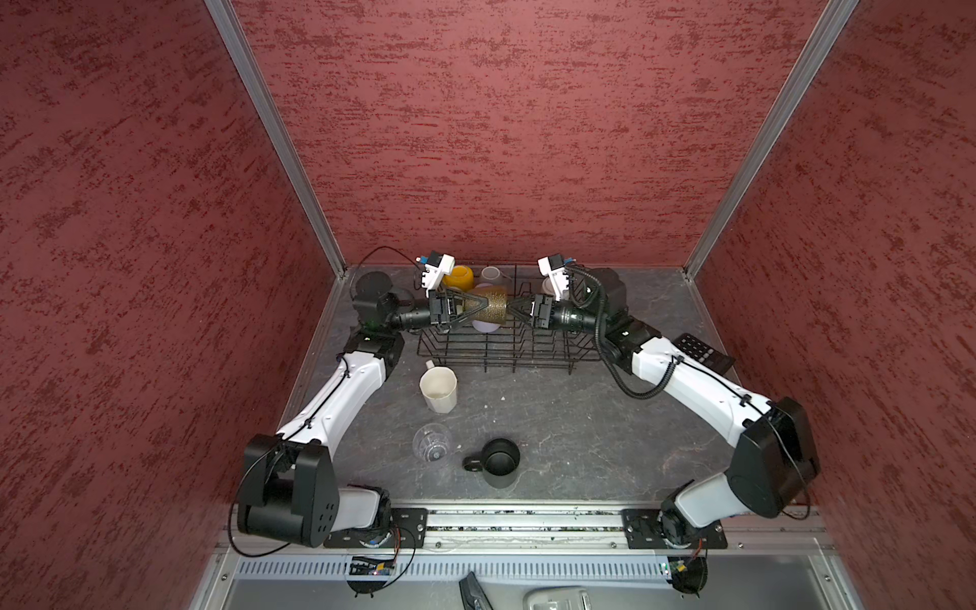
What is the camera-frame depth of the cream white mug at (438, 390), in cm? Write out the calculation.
Physical size ~ 10.7 cm
Edge pixels: (438, 366), (438, 413)
Apparent size = 413 - 366 = 47 px
Focal length ~ 370 px
Distance from the camera = focal length * physical size / apparent size = 370 * 10.7 / 47 = 84.2 cm
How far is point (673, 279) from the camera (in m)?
1.222
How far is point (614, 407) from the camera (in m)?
0.934
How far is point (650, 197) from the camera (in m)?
1.065
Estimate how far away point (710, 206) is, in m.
1.098
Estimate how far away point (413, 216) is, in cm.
111.6
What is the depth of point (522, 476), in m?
0.825
